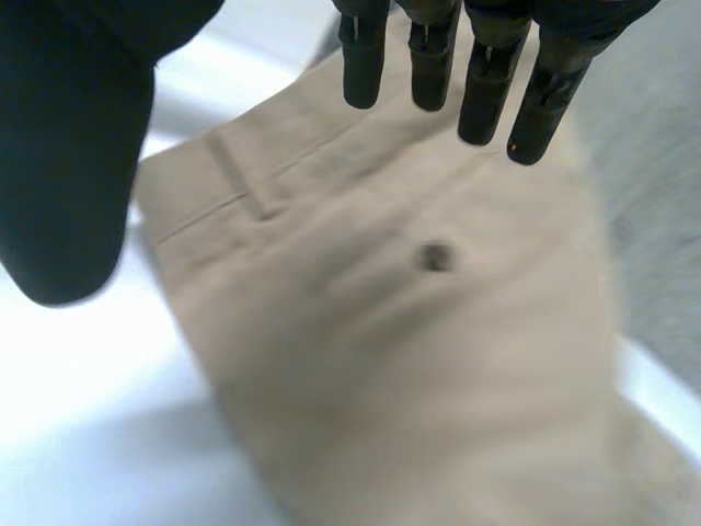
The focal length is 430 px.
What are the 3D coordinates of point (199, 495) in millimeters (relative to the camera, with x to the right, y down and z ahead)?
(-90, 145, 262)

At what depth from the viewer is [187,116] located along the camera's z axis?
1.796ft

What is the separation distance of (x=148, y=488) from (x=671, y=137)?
2.438 ft

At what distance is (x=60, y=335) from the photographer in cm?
29.6

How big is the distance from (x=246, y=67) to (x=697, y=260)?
28.62 inches

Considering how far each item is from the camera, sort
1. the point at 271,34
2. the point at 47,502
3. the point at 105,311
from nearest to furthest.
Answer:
the point at 47,502, the point at 105,311, the point at 271,34

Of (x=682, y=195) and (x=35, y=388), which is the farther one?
(x=682, y=195)

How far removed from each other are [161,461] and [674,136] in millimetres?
732

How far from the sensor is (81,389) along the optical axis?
0.278 metres

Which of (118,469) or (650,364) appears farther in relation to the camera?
(650,364)

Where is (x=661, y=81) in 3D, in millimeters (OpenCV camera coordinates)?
(452, -256, 615)

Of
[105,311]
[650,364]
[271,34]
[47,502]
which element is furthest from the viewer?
[271,34]

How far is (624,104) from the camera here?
25.39 inches

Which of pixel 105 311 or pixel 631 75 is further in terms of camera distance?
pixel 631 75

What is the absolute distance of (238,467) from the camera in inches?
11.11

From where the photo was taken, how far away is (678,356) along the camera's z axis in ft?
1.948

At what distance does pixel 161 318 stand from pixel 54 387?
0.269 ft

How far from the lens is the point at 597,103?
2.203ft

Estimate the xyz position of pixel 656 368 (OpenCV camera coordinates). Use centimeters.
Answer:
(42.0, 14.8, 57.9)

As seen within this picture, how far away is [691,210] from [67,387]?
740 mm

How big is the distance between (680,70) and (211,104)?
25.75 inches

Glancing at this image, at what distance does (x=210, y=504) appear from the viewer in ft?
0.854

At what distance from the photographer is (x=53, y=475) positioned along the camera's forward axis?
0.242m
